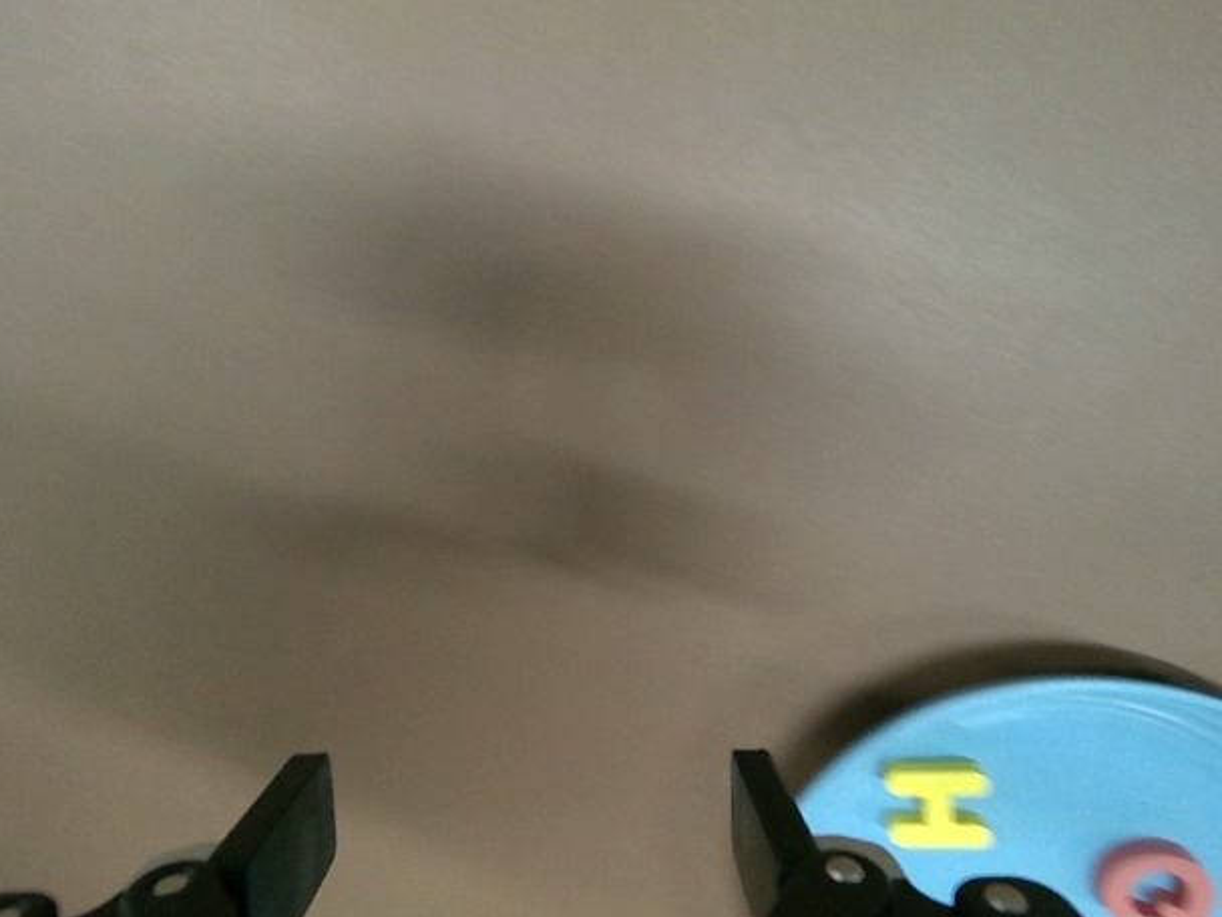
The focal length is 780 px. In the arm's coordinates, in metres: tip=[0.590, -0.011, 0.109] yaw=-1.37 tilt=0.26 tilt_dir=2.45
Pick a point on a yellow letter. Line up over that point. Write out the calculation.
Yellow letter: at (937, 825)
Where the gripper would land: (613, 571)
Error right in the picture: about 0.112 m
Error up in the picture: about -0.081 m
Picture right, in the arm's axes = (cos(yaw), sin(yaw)) = (cos(-1.37), sin(-1.37)) = (0.199, -0.980)
Picture up, in the arm's axes = (-sin(yaw), cos(yaw)) = (0.980, 0.199)
Move = error right * picture right + error up * picture up = 0.112 * (0.199, -0.980) + (-0.081) * (0.980, 0.199) = (-0.057, -0.126) m
Target = tip + move = (0.590, -0.011) + (-0.057, -0.126) = (0.533, -0.137) m
Length of the move = sqrt((-0.057)^2 + (-0.126)^2) = 0.138 m
Already lined up (within 0.02 m)? 0.138 >= 0.02, so no
